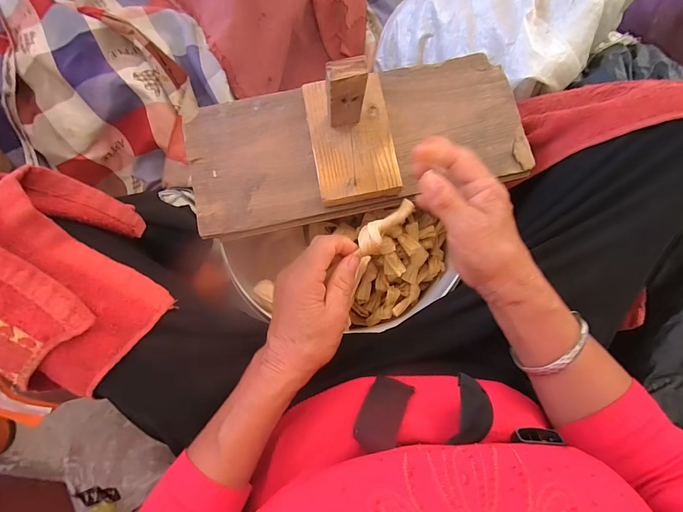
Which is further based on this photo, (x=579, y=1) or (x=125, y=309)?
(x=579, y=1)

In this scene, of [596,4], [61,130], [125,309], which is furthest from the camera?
[61,130]

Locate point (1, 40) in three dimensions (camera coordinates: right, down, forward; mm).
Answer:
(-576, -364, 594)

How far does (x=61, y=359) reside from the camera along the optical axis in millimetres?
293

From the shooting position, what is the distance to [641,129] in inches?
13.15

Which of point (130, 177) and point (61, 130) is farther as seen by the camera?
point (130, 177)

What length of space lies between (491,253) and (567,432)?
157mm

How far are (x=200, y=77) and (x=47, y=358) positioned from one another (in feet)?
1.73

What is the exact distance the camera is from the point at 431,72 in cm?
42.6

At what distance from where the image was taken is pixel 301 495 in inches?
8.79

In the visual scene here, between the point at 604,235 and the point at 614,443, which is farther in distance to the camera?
the point at 604,235

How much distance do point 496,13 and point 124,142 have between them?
0.65m

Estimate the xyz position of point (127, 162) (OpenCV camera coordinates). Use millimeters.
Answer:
(-405, -178, 663)

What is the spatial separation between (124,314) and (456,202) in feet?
0.96

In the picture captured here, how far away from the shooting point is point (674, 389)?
37.6 centimetres

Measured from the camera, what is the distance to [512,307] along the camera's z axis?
28.2cm

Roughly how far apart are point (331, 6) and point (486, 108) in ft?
1.42

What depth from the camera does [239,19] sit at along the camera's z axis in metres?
0.58

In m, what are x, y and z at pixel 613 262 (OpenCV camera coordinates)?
(0.253, 0.006, 0.326)

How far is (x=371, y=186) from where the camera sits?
380 mm

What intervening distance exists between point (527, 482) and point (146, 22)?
81.7cm

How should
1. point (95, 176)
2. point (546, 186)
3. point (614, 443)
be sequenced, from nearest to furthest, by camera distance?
point (614, 443), point (546, 186), point (95, 176)

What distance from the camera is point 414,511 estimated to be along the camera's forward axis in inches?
8.02
